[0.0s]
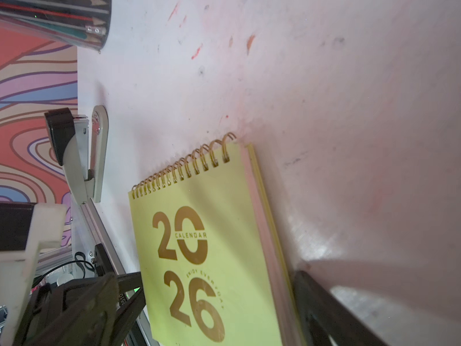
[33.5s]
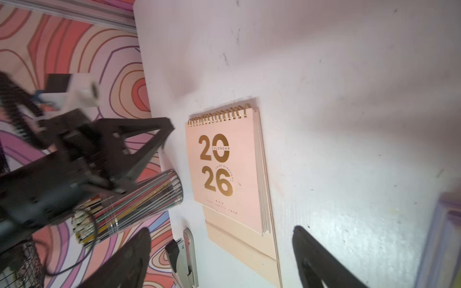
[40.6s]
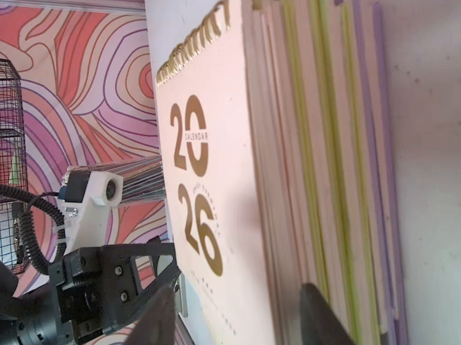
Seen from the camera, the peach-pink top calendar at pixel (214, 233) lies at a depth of 0.14 m.
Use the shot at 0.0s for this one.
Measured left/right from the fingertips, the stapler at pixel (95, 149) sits 0.16 m left.
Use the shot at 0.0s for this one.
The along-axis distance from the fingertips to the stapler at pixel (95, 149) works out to 0.19 m.
